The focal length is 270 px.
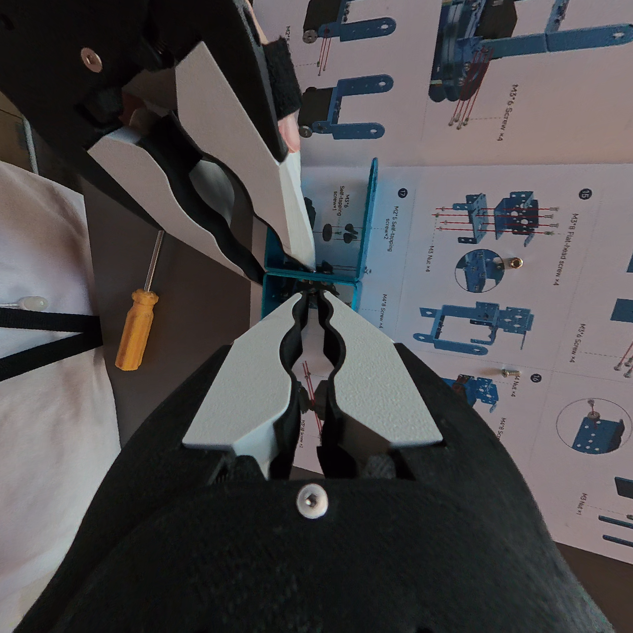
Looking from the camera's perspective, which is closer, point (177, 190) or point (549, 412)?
point (177, 190)

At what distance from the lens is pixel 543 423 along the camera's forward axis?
0.498 ft

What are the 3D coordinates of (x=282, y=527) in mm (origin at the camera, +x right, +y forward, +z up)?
(-6, 47, -37)

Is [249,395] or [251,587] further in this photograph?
[249,395]

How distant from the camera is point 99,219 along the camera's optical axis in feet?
0.705

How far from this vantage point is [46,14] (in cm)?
7.8

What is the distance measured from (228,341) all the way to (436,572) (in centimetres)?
18.3

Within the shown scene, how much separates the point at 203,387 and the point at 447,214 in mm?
149

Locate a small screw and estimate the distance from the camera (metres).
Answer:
(510, 372), 0.151 metres

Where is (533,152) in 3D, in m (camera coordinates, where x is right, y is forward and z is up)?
(0.107, 0.131, 0.081)

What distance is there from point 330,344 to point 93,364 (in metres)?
0.238

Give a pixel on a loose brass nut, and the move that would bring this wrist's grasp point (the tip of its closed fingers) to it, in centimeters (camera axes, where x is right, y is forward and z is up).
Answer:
(513, 263), offset (10.8, -1.0, 1.5)

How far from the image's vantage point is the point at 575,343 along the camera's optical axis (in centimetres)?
14.2

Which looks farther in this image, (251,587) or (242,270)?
(242,270)

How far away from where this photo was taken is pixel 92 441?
22.1 centimetres

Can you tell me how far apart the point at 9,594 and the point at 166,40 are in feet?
1.108

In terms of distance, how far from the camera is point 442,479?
0.187 ft

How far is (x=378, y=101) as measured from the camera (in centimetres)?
14.1

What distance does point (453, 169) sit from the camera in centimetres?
14.4
